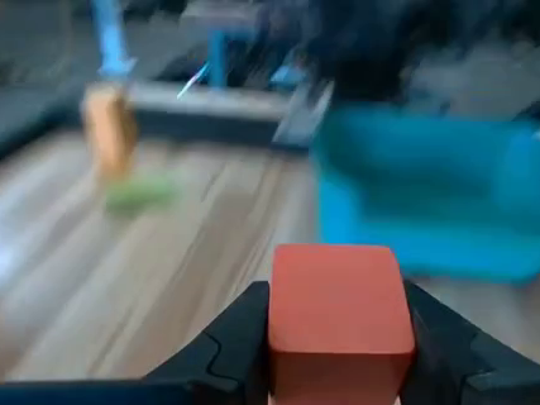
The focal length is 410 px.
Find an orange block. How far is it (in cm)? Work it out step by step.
Pixel: (340, 323)
Opposite edges: (271, 349), (414, 349)
Size in the image = 414 − 271 = 143 px
Physical size ≈ 2.8 cm
Distance from the camera = focal length × physical size / size in the image = 410 × 2.8 / 143 = 8.0 cm
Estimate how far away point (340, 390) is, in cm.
8.6
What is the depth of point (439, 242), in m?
0.30
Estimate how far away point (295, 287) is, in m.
0.09
